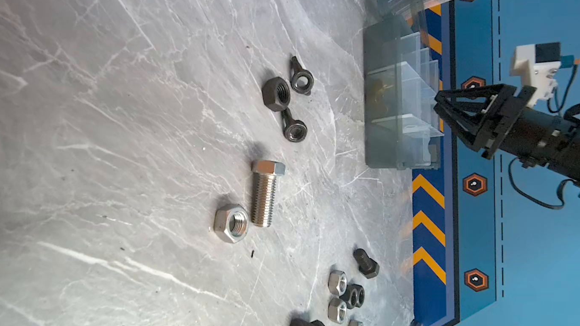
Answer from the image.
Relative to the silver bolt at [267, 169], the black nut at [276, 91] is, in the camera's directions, 1 centimetre right, 6 centimetres up and 2 centimetres forward.
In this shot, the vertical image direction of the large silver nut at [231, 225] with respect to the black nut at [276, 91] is down.
